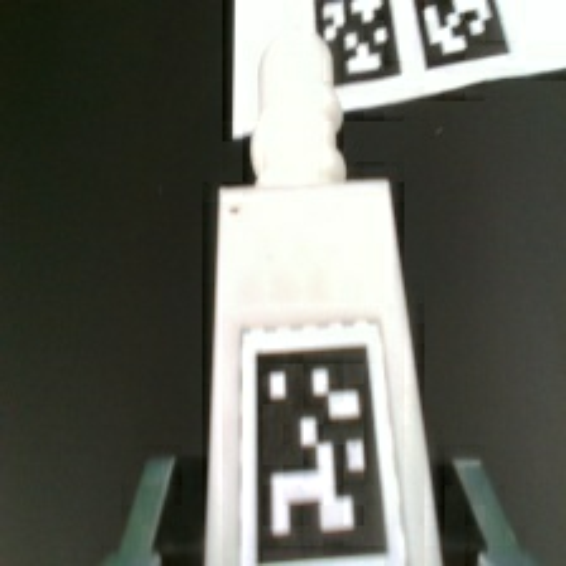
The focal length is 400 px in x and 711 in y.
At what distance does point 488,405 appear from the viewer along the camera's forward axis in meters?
0.168

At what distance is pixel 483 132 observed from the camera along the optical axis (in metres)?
0.214

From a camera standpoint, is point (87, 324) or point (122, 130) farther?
point (122, 130)

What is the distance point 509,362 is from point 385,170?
79 mm

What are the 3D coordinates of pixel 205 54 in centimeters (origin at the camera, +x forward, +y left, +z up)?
(25.8, 5.2, 8.2)

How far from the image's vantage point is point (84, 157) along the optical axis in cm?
24.0

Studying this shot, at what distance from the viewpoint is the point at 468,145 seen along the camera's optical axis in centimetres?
21.2

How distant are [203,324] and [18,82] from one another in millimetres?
181

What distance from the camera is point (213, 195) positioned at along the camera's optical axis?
220 millimetres

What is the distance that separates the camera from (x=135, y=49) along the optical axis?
0.879 feet

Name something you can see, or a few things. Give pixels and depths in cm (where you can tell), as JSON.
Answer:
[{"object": "leg", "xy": [309, 329]}, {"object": "marker board", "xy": [380, 51], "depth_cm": 24.0}]

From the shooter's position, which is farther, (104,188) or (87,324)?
(104,188)

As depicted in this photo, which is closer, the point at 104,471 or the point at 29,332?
the point at 104,471

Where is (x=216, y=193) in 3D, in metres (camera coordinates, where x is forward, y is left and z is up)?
(0.221, 0.039, 0.027)

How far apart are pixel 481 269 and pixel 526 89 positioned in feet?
0.248

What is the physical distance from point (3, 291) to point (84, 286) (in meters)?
0.047

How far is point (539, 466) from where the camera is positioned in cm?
15.8

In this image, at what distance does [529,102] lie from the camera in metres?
0.217
